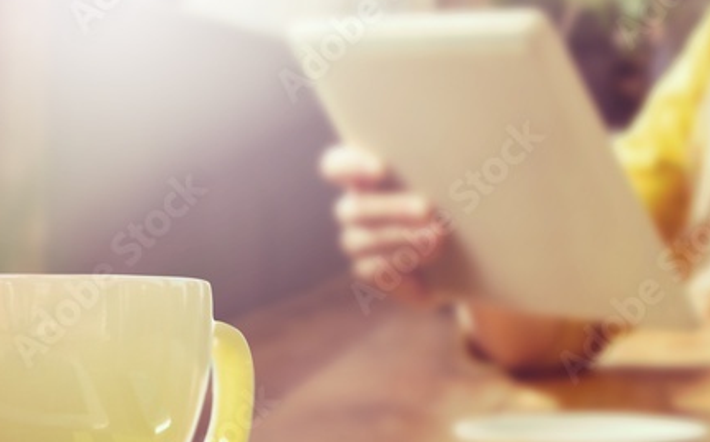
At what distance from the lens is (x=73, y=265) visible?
6.63 ft

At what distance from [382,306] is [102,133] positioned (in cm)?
104

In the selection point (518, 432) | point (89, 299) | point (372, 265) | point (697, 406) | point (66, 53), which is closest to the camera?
point (89, 299)

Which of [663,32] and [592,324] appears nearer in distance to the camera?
[592,324]

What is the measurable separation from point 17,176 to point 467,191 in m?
0.63

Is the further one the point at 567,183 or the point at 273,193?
the point at 273,193

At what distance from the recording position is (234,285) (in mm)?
2662

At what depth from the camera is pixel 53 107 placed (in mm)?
2000

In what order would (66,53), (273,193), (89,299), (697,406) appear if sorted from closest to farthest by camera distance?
(89,299) < (697,406) < (66,53) < (273,193)

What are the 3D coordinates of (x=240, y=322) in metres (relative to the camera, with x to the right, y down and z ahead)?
(-0.19, 0.17, 2.72)

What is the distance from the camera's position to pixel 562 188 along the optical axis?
4.38 ft

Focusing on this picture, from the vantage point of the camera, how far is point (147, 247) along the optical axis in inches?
86.4

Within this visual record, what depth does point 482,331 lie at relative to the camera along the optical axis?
1946 mm

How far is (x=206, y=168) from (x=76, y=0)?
458mm

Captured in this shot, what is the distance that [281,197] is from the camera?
300 cm

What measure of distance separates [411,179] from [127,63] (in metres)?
0.68

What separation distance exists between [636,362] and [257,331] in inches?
38.5

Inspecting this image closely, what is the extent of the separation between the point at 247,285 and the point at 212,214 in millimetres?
292

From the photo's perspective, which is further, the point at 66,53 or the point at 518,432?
the point at 66,53

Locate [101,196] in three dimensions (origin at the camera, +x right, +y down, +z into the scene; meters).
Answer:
(-0.33, -0.03, 2.09)

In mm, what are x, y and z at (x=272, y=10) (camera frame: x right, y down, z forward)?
(-165, -417, 3172)

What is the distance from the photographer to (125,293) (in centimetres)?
39

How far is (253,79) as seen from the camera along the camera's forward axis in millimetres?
2742
